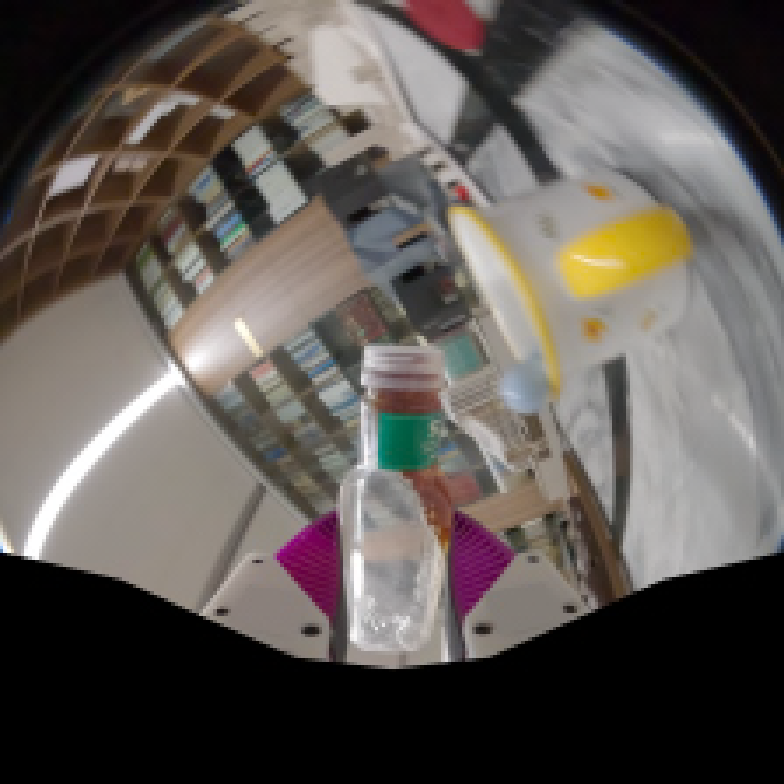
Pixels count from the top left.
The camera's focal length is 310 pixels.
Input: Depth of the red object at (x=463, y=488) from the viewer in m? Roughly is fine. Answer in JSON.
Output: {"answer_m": 2.86}
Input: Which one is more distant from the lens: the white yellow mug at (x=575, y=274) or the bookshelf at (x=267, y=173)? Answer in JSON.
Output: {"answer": "bookshelf"}
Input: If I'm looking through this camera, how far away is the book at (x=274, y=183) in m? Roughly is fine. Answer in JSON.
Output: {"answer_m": 1.69}
